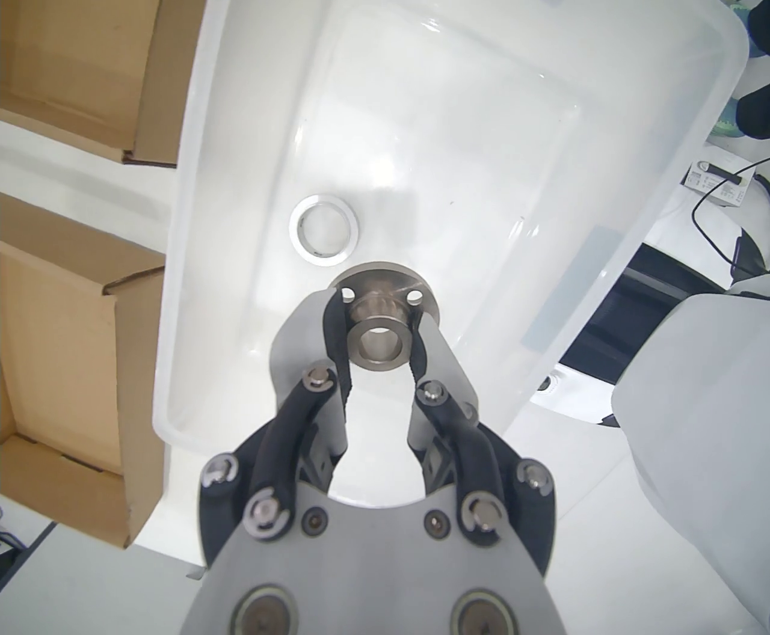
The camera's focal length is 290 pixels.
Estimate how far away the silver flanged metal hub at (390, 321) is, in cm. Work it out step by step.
Real span ≈ 4.8 cm
Opposite edges: (375, 262), (402, 363)
Span in pixels = √((402 - 375)² + (363 - 262)²) = 105 px
Depth = focal length × real span / span in pixels = 290 × 4.8 / 105 = 13.3 cm
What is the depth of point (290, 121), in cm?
18.9
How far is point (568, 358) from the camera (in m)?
0.66
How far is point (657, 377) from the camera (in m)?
0.23
